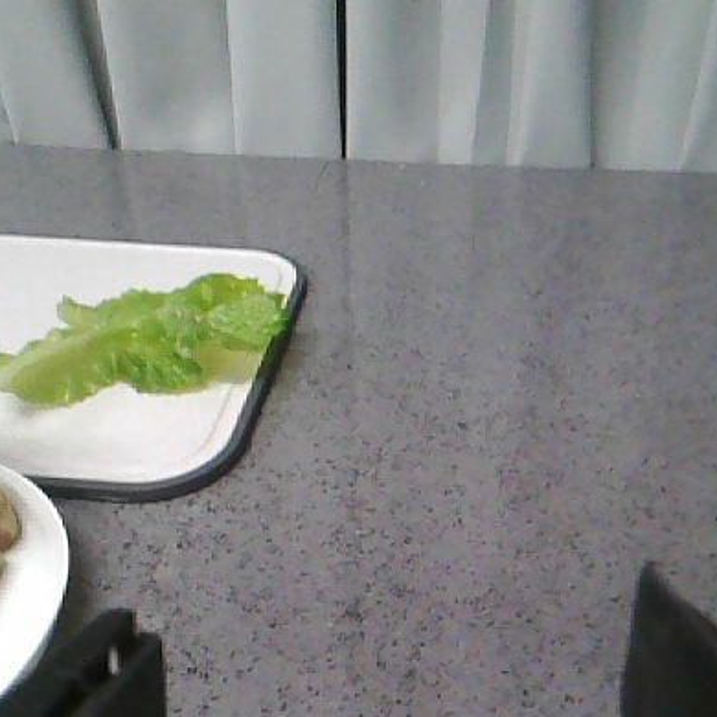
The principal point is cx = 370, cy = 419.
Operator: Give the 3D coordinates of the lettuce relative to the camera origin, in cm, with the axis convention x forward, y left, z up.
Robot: (47.3, 11.4, 4.1)
